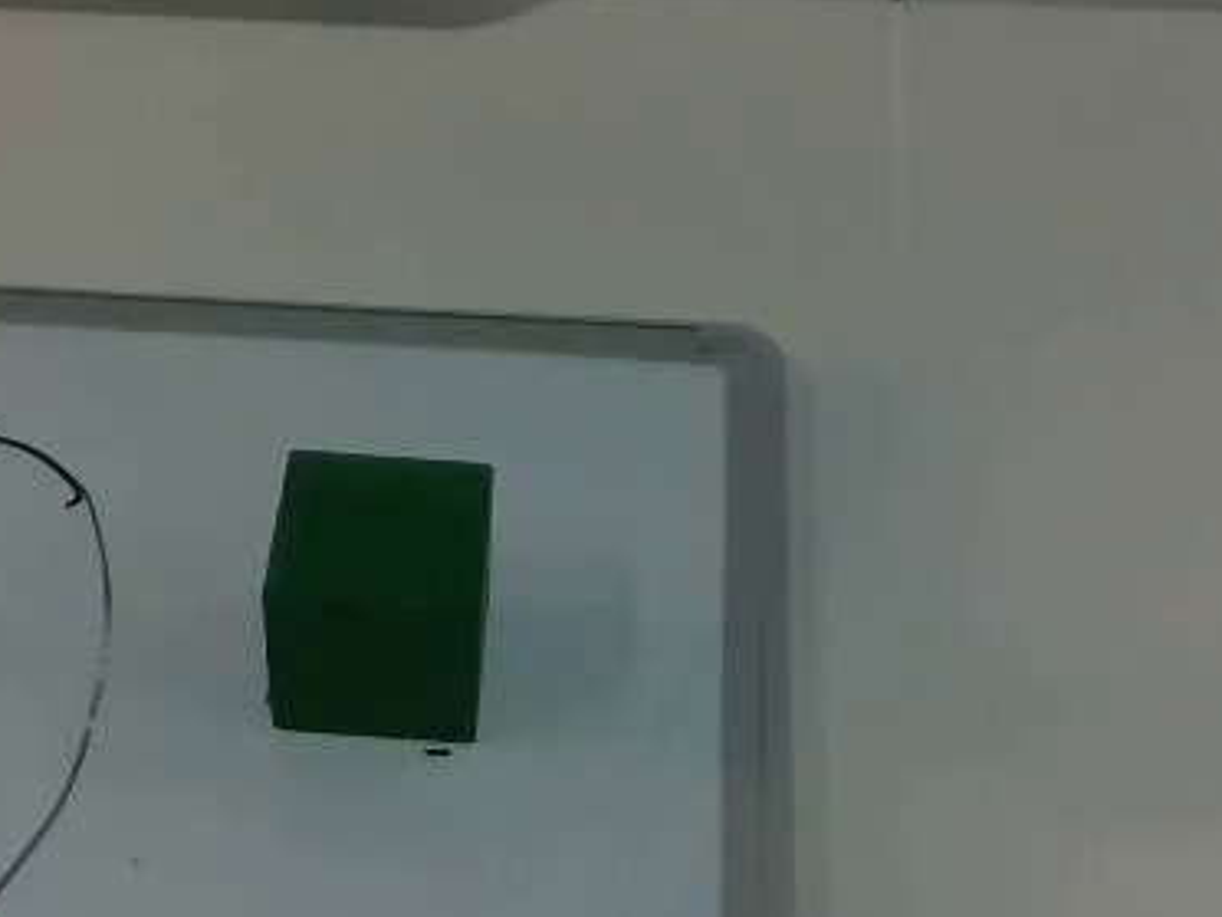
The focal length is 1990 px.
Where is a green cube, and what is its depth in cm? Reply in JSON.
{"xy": [379, 589], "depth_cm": 45.4}
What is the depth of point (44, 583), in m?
0.527
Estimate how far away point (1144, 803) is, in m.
0.479
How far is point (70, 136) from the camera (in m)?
0.672
